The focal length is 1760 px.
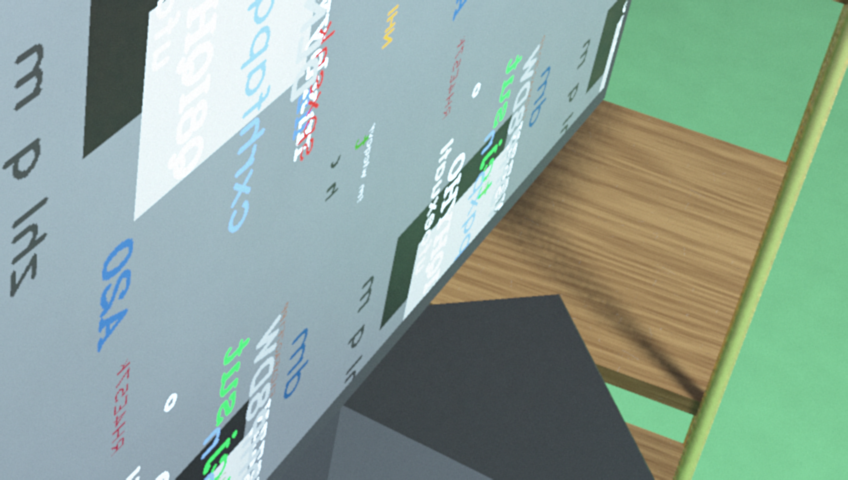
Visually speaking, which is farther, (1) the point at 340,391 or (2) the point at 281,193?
(1) the point at 340,391

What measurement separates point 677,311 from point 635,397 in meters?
0.902

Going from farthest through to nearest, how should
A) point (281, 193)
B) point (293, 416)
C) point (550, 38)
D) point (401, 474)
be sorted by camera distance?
point (401, 474), point (550, 38), point (293, 416), point (281, 193)

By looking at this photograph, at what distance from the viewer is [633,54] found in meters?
2.694

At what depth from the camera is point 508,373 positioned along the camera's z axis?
83.4 centimetres

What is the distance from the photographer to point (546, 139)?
742mm

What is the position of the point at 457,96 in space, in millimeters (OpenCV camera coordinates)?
(11, -49, 599)

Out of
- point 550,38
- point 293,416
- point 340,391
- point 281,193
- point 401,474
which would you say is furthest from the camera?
point 401,474

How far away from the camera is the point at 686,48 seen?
2.733 metres

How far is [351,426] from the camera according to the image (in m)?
0.776

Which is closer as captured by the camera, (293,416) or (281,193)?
(281,193)

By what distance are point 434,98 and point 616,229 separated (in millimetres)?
708

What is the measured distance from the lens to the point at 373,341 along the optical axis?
24.84 inches

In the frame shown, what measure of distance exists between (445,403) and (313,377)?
0.769ft

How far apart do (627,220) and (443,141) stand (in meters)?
0.690

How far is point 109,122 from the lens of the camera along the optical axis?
1.233ft

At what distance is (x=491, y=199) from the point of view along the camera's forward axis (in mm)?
700

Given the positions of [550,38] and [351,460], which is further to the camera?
[351,460]

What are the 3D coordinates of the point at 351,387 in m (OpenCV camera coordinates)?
(-0.026, 0.053, 0.632)

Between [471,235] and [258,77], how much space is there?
26.6cm

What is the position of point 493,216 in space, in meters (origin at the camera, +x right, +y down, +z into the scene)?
(0.028, -0.010, 0.716)

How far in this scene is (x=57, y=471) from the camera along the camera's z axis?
42.7 centimetres

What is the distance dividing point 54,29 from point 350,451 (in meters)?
0.447
